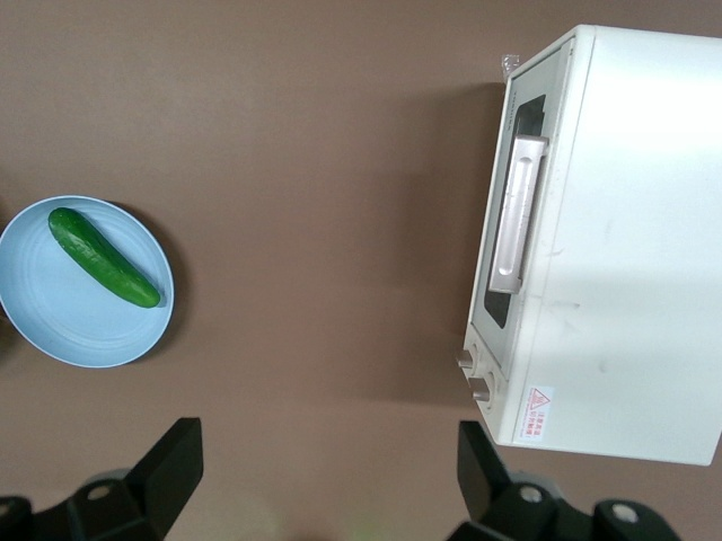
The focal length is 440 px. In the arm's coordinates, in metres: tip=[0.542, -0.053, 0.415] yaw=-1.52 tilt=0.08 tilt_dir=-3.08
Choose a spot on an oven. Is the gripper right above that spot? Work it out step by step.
Oven: pixel (632, 225)
Going straight down, the gripper lands at: (359, 245)
Offset right in the image ≈ 0.224 m
Offset up in the image ≈ 0.045 m
Image right, in the arm's axes = (cos(yaw), sin(yaw)) = (cos(-1.52), sin(-1.52)) = (0.051, -0.999)
Image up, in the arm's axes = (-sin(yaw), cos(yaw)) = (0.999, 0.051)
Move = offset right × image right + offset up × image up = 0.224 × (0.051, -0.999) + 0.045 × (0.999, 0.051) = (0.056, -0.221) m
New position = tip + move = (0.542, -0.053) + (0.056, -0.221) = (0.598, -0.274) m
Distance to move = √(0.056² + (-0.221)²) = 0.228 m
Lined up (within 0.02 m)? 0.228 ≥ 0.02, so no
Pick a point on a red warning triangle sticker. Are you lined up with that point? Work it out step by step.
Red warning triangle sticker: pixel (538, 399)
Going straight down, the gripper lands at: (359, 245)
Offset right in the image ≈ 0.162 m
Offset up in the image ≈ -0.110 m
Image right, in the arm's axes = (cos(yaw), sin(yaw)) = (cos(-1.52), sin(-1.52)) = (0.051, -0.999)
Image up, in the arm's axes = (-sin(yaw), cos(yaw)) = (0.999, 0.051)
Move = offset right × image right + offset up × image up = 0.162 × (0.051, -0.999) + (-0.110) × (0.999, 0.051) = (-0.102, -0.167) m
New position = tip + move = (0.542, -0.053) + (-0.102, -0.167) = (0.440, -0.220) m
Distance to move = √((-0.102)² + (-0.167)²) = 0.196 m
Lined up (within 0.02 m)? 0.196 ≥ 0.02, so no
